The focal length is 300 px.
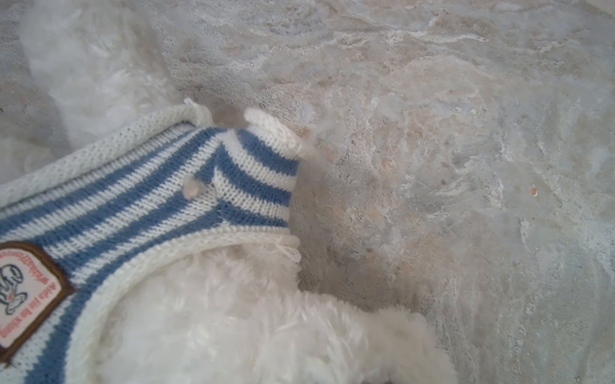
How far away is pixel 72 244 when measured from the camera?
12.6cm

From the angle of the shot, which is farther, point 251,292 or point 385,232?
point 385,232

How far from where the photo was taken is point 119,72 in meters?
0.178

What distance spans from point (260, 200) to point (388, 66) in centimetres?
24.0

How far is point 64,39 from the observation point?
179 mm

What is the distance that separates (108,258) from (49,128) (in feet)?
0.707

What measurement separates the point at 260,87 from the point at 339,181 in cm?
11.7

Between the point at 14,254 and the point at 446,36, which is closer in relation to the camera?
the point at 14,254

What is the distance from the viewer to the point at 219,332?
0.109 metres

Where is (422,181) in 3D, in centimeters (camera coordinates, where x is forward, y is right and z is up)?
(26.3, 10.4, 0.8)

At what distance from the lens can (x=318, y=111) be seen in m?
0.293

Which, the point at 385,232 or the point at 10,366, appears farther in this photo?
the point at 385,232

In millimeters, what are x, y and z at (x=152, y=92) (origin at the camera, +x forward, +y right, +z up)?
(178, -82, 49)

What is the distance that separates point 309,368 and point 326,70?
28.0 centimetres

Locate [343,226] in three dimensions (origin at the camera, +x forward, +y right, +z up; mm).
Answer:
(244, 30, -28)

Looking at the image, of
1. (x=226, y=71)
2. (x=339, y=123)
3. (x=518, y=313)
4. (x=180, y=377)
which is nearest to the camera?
(x=180, y=377)

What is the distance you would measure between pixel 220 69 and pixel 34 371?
0.258 meters

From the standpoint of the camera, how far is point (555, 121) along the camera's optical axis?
11.67 inches

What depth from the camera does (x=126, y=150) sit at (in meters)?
0.150

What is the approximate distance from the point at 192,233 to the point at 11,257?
63mm

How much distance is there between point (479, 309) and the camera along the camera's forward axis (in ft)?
0.709

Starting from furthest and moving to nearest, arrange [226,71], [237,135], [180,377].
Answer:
[226,71]
[237,135]
[180,377]

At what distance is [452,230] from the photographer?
0.244 meters
